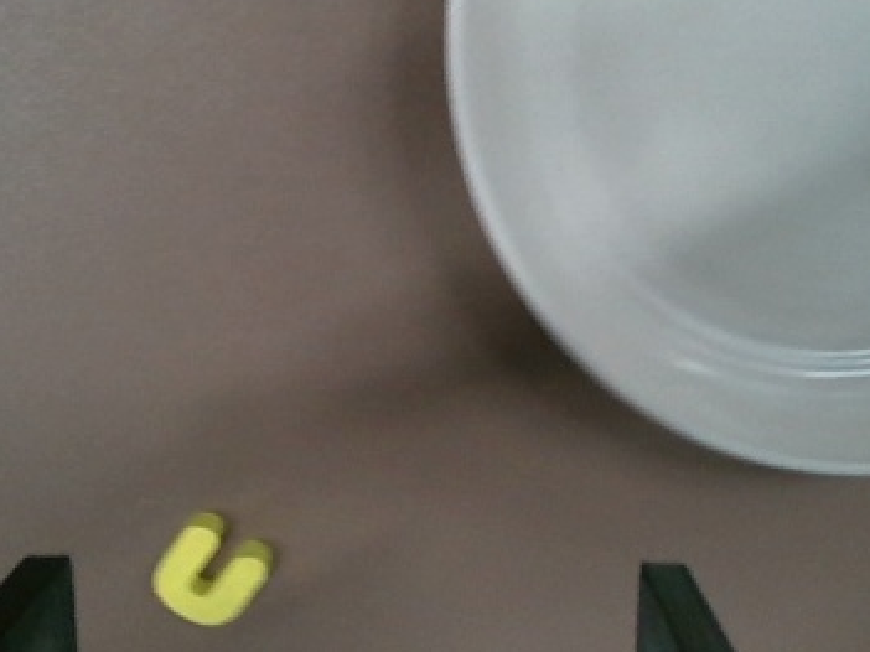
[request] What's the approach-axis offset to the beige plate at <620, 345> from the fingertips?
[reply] 0.054 m or so.
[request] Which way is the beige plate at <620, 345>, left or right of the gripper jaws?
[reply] The answer is right.
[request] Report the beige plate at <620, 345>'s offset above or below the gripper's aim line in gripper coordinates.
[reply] Move the gripper 0.029 m up.
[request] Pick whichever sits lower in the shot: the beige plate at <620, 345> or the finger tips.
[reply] The finger tips are lower in the shot.
